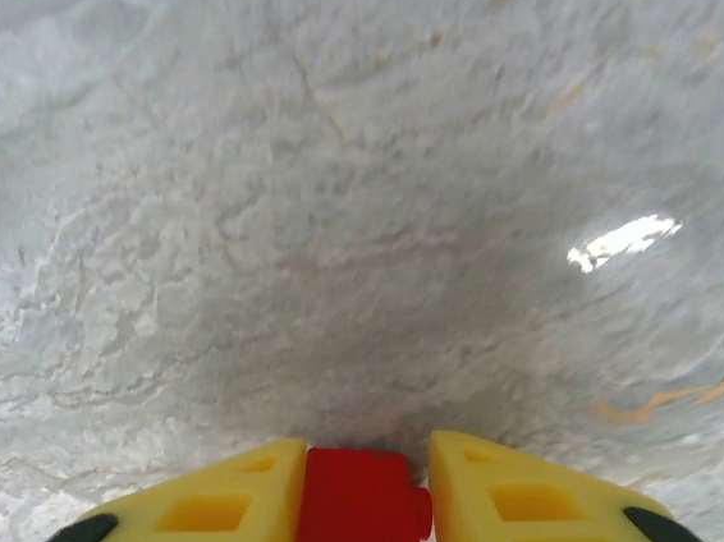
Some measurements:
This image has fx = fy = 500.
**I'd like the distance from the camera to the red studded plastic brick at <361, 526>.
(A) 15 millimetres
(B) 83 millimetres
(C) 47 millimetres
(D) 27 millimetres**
B

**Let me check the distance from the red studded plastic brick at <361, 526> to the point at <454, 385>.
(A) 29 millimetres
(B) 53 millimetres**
A

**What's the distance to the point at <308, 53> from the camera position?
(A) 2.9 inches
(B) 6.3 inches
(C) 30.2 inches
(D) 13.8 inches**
A

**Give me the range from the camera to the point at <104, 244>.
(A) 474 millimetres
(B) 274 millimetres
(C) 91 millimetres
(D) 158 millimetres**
C

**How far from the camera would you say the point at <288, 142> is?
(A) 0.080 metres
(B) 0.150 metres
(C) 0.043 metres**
A

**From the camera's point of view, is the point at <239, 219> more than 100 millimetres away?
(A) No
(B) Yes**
A

